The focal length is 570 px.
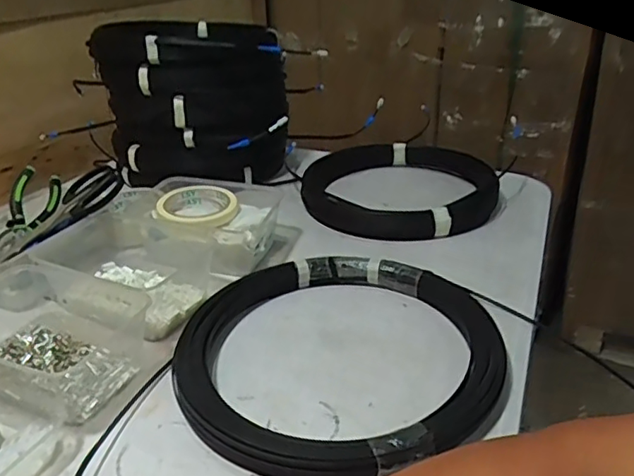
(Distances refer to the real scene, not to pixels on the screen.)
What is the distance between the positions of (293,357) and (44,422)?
0.723 feet

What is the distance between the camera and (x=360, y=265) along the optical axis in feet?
2.073

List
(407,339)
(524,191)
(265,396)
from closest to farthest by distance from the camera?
(265,396) → (407,339) → (524,191)

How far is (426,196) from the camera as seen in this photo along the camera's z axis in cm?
96.6

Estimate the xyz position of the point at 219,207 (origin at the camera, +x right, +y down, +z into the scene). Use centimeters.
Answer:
(-12.5, -3.8, 72.0)

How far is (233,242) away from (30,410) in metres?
0.260

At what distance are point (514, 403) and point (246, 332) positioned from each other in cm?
26.1

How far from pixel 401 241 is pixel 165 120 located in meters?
0.368

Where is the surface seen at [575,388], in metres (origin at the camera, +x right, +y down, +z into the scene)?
(0.695, 0.405, 1.519)

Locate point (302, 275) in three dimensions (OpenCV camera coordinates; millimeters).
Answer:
(-16, 42, 634)

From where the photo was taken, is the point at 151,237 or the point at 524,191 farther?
the point at 524,191

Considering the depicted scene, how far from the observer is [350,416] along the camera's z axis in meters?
0.471

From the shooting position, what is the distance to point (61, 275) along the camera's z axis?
56.7 centimetres

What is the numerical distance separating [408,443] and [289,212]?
45.4 cm

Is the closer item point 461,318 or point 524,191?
point 461,318

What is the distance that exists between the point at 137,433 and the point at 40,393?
92 mm

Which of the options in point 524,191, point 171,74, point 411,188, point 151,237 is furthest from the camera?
point 411,188

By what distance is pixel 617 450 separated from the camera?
0.991 ft

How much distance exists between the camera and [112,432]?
467 millimetres

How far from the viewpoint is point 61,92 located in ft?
3.299

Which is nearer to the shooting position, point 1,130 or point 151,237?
point 151,237

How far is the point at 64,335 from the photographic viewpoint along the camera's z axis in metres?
0.573

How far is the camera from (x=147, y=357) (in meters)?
0.546
